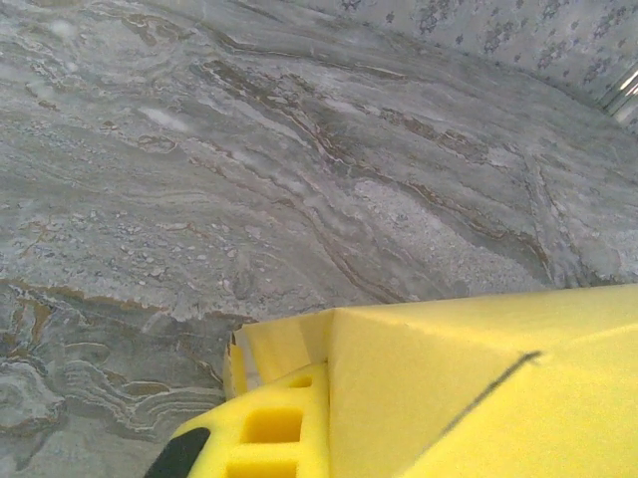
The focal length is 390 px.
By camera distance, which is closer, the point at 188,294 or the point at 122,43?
the point at 188,294

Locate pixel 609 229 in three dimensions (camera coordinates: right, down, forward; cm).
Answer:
(28.1, -1.0, 38.1)

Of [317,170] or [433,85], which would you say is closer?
[317,170]

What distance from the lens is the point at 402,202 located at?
0.290 meters

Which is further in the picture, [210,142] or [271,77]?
[271,77]

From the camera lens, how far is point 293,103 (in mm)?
323

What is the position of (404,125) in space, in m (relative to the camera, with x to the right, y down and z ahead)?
(0.075, -0.106, 0.364)

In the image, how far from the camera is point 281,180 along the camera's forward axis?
0.849 feet

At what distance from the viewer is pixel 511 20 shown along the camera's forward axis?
0.545m

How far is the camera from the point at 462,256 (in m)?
0.276

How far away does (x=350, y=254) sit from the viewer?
0.240 metres

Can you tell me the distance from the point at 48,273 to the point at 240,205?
10.2cm

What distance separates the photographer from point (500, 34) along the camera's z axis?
1.831ft

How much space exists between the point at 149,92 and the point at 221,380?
206 mm

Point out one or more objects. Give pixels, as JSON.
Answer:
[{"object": "paper box", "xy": [478, 389]}]

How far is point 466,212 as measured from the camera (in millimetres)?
311

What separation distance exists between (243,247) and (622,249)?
359mm

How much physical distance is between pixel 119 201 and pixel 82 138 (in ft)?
0.170
